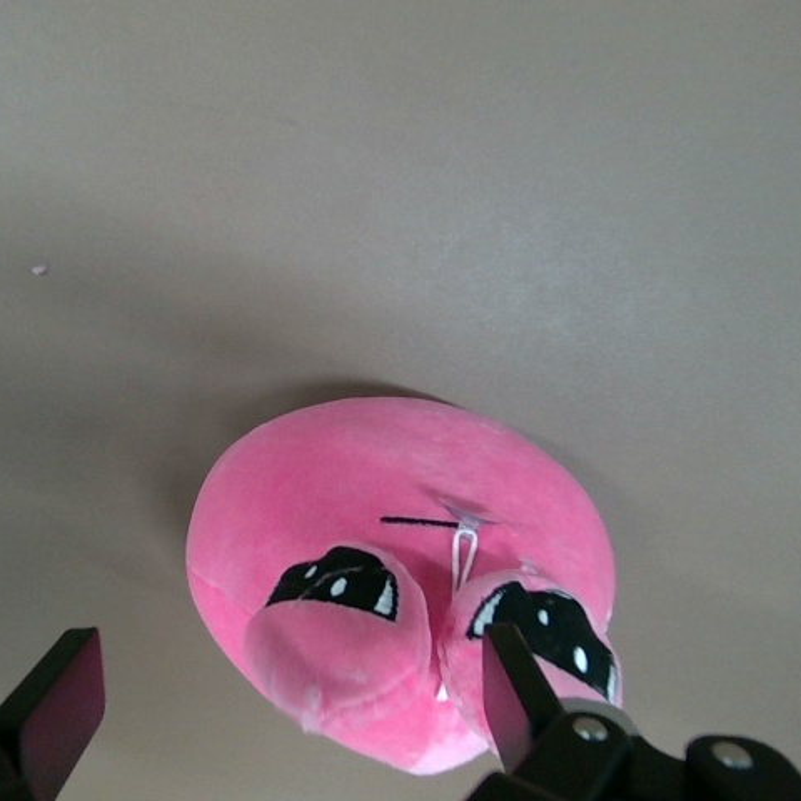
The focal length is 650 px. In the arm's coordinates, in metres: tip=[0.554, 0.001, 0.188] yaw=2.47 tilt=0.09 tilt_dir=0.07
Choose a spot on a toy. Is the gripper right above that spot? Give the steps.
Toy: pixel (367, 529)
Going straight down, the gripper lands at: (300, 606)
Error right in the picture ~ 0.019 m
Error up in the picture ~ 0.007 m
Picture right, in the arm's axes = (cos(yaw), sin(yaw)) = (cos(2.47), sin(2.47)) = (-0.783, 0.622)
Picture up, in the arm's axes = (-sin(yaw), cos(yaw)) = (-0.622, -0.783)
Move = error right * picture right + error up * picture up = 0.019 * (-0.783, 0.622) + 0.007 * (-0.622, -0.783) = (-0.019, 0.006) m
Goal = tip + move = (0.554, 0.001) + (-0.019, 0.006) = (0.535, 0.007) m
Length of the move = sqrt((-0.019)**2 + 0.006**2) = 0.01992 m
Lined up (within 0.02 m)? 0.01992 < 0.02, so yes
